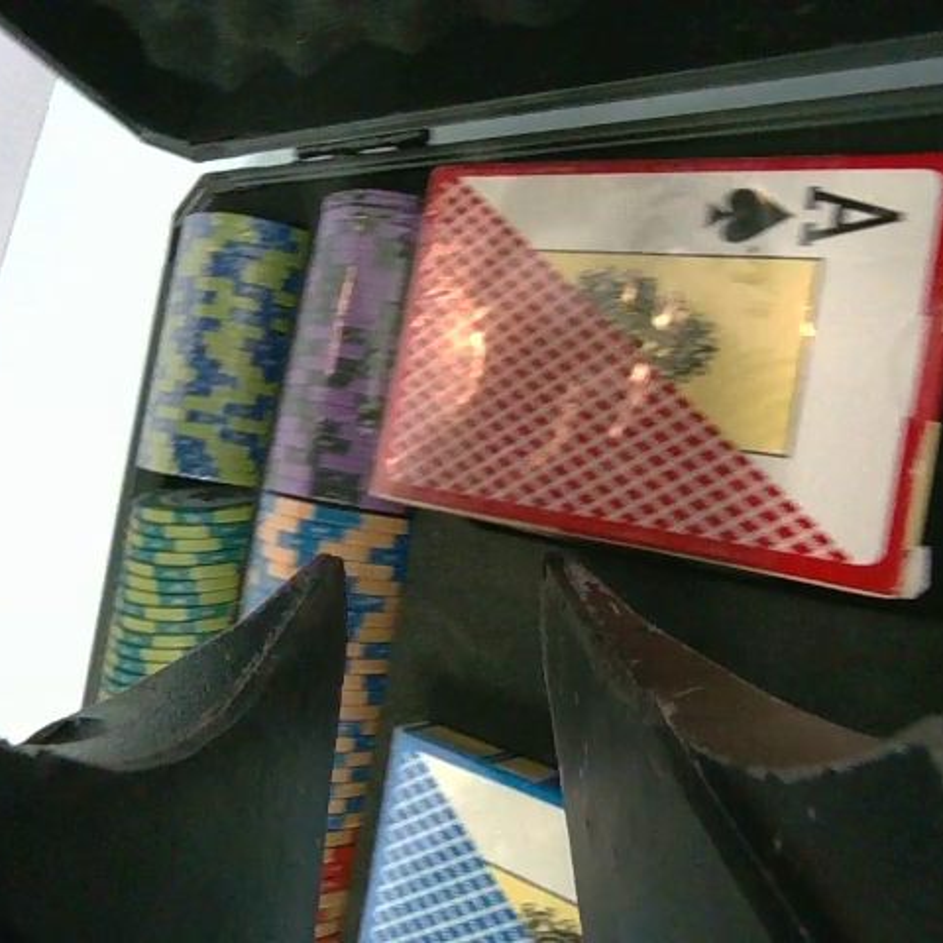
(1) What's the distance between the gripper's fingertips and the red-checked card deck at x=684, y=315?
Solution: 6.0 cm.
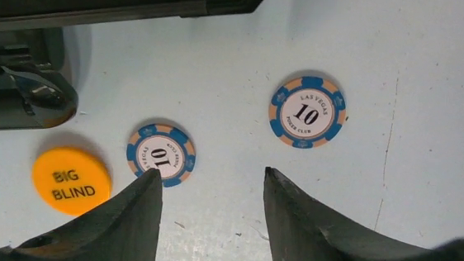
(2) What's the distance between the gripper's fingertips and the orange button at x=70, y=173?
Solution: 10.7 cm.
